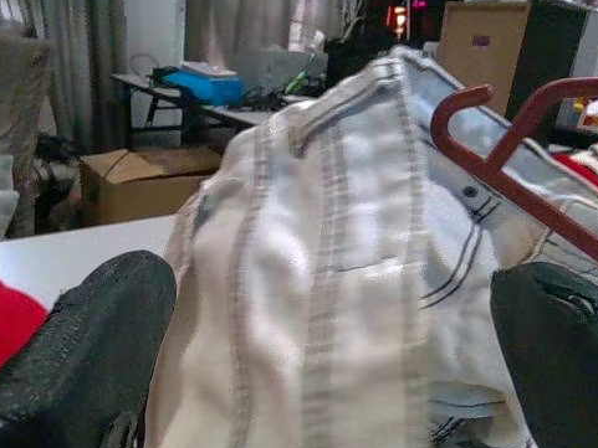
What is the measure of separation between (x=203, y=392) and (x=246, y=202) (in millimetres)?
76

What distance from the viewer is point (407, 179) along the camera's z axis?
0.175m

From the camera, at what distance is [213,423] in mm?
168

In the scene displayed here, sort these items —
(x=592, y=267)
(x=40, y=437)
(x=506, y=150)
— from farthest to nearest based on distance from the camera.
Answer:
(x=592, y=267) > (x=506, y=150) > (x=40, y=437)

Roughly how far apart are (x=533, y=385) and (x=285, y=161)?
0.461 ft

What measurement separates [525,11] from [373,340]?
115.0 cm

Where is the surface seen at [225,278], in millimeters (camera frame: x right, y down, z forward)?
(-27, 21, 189)

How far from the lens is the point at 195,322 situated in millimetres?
194

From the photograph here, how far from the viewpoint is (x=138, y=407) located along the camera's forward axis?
3.09 inches

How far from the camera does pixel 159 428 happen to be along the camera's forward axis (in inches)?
7.05

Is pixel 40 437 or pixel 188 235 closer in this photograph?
pixel 40 437

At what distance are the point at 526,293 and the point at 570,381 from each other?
0.057 ft

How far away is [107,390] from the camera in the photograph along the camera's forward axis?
0.068m

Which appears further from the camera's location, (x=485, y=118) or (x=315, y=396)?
(x=485, y=118)

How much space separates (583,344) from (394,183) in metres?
0.109

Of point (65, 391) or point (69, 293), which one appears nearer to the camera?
point (65, 391)

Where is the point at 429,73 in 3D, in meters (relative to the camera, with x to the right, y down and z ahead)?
(0.062, -0.072, 0.247)

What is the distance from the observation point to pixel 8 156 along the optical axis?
108.7cm

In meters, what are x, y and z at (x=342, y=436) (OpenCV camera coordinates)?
(0.012, 0.061, 0.143)

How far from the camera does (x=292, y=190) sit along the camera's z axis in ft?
0.655

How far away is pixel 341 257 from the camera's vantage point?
17.0 cm

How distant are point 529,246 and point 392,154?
0.494ft

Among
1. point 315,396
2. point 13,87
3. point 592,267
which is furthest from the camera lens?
point 13,87
